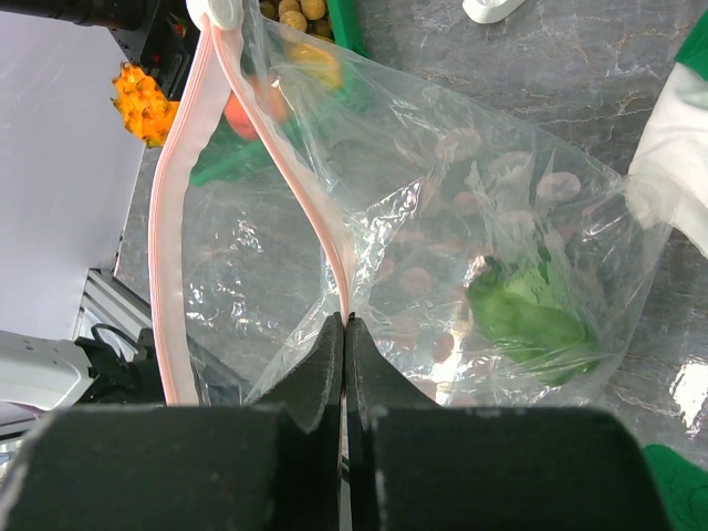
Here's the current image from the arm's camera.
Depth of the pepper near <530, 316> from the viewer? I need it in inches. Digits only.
12.6
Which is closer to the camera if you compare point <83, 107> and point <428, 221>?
point <428, 221>
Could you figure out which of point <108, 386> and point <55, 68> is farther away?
point <55, 68>
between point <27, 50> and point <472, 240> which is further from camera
point <27, 50>
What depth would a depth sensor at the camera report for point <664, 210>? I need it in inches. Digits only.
11.4
